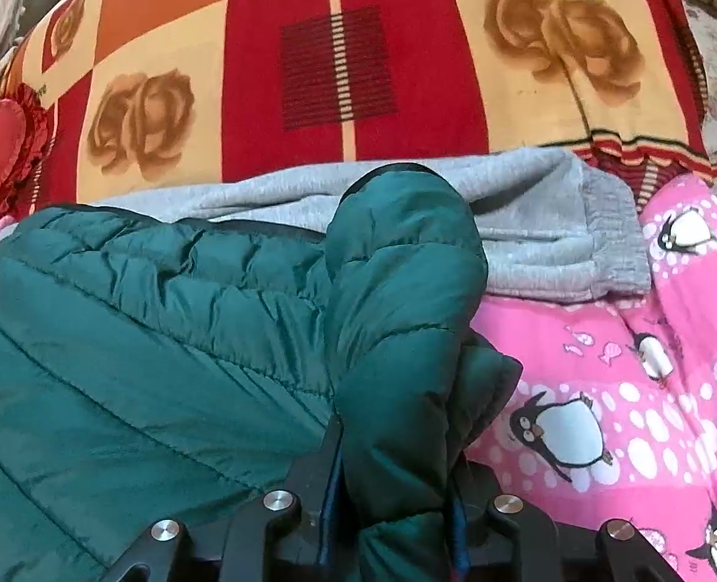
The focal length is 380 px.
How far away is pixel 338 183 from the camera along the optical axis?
32.1 cm

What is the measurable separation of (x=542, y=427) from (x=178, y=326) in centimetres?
19.3

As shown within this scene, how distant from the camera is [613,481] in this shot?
0.125 m

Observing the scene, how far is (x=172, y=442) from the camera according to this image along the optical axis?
0.452 ft

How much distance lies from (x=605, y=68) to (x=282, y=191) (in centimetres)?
35.2

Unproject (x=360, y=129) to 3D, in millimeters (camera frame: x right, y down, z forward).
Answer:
(0, -162, 353)

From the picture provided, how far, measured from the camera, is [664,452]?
13.3cm

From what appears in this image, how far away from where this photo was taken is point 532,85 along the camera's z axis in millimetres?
309

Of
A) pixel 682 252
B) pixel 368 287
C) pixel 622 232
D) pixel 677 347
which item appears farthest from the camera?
pixel 622 232

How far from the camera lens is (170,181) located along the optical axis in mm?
395

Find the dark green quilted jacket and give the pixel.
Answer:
(127,367)

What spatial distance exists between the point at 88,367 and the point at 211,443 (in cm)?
9.2

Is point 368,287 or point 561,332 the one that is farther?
point 561,332

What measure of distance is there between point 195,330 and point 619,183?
0.327 metres

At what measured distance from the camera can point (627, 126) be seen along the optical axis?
0.270 m

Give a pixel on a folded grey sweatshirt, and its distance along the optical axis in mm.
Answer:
(553,227), 265 mm

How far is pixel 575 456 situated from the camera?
14.3cm

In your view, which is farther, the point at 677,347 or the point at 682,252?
the point at 682,252

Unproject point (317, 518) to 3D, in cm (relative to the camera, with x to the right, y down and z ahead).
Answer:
(-0.9, 4.7, 6.8)
